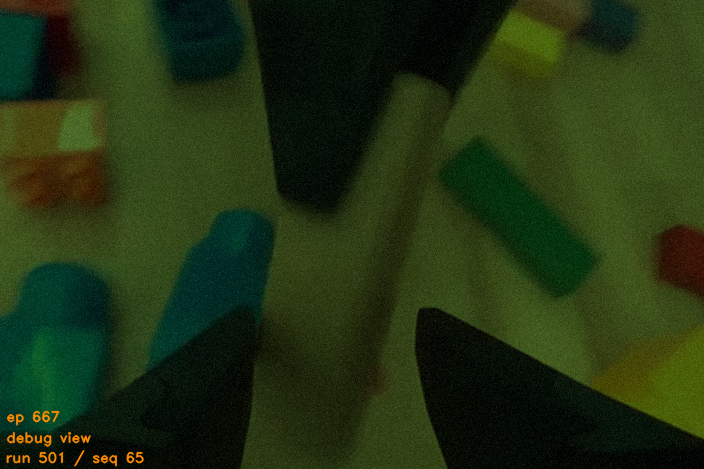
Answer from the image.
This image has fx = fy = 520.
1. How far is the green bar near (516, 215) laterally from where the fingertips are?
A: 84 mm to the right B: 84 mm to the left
A
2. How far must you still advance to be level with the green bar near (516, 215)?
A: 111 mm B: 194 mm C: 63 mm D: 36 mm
A
